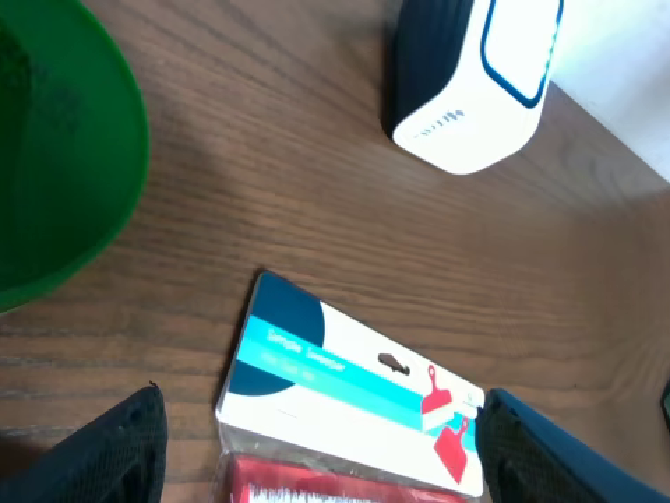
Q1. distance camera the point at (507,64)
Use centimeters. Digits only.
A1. 26.5

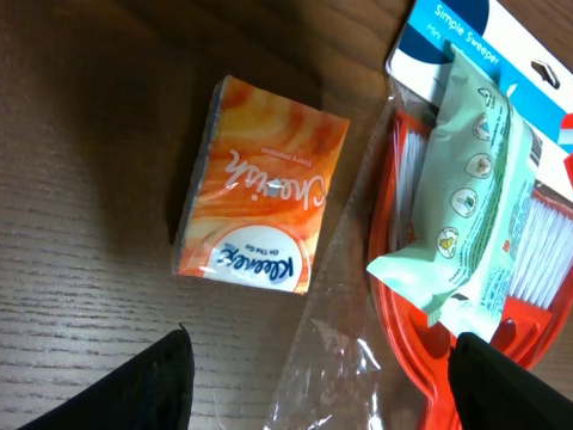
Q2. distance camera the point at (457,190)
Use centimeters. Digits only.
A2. 16.1

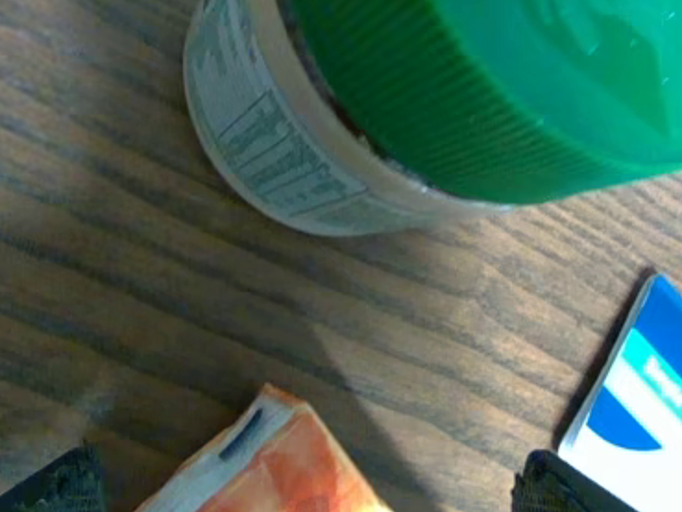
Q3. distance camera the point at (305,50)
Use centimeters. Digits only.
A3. 7.3

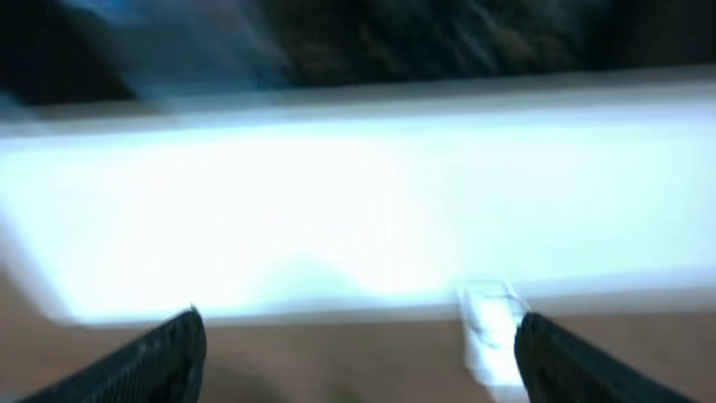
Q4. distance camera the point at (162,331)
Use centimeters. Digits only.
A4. 7.8

